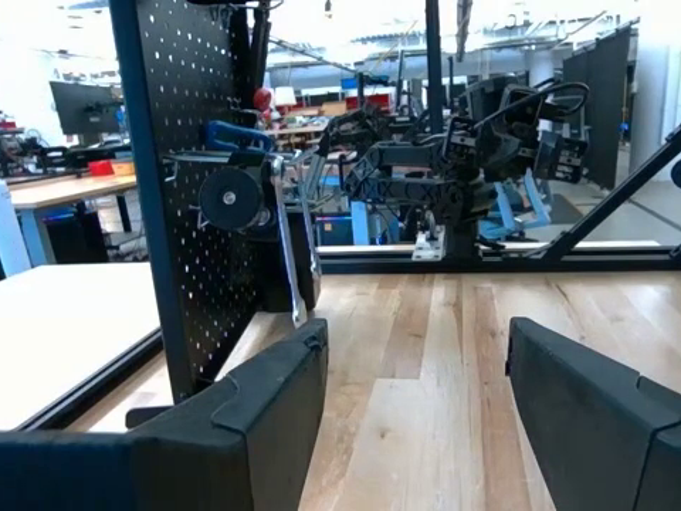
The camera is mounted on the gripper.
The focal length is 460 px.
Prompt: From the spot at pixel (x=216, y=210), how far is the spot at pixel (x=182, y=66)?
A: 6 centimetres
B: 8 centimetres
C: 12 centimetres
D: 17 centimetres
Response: D

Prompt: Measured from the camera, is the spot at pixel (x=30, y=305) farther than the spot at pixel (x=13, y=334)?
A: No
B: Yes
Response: B

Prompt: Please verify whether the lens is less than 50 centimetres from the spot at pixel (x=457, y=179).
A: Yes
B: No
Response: B

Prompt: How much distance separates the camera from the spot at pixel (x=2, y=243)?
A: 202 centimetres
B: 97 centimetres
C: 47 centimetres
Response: A

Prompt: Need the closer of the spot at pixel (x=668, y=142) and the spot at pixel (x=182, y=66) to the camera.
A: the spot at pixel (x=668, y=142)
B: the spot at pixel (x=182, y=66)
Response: B

